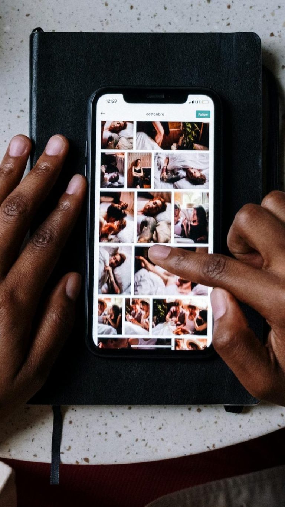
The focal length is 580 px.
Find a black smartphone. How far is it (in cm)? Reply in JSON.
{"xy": [146, 213], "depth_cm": 32.4}
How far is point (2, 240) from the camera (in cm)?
30.8
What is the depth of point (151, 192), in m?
0.324
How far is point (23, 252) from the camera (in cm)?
31.4
